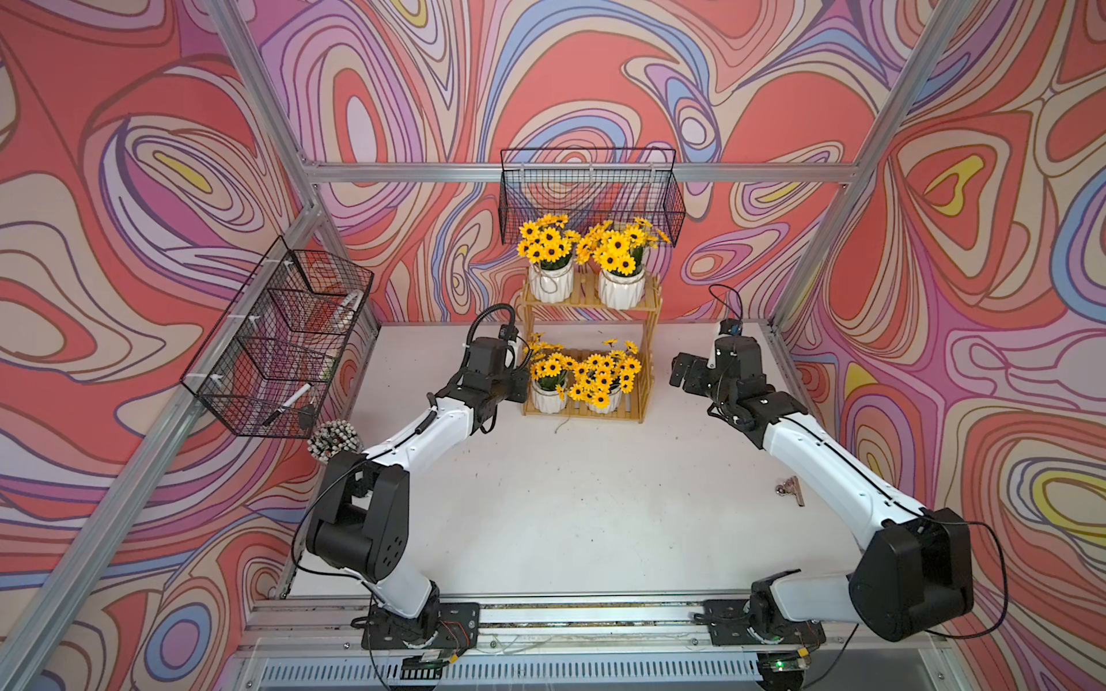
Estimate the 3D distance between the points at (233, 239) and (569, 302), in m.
0.610
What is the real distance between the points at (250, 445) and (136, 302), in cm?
31.9
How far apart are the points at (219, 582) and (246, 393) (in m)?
0.310
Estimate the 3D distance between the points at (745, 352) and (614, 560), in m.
0.475
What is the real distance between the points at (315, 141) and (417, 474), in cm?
76.4
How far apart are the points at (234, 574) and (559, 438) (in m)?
0.650
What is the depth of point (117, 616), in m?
0.527
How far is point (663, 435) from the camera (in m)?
1.000
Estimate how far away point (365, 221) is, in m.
1.012
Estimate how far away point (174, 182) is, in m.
0.618
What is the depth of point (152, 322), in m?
0.581
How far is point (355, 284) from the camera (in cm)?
90.0
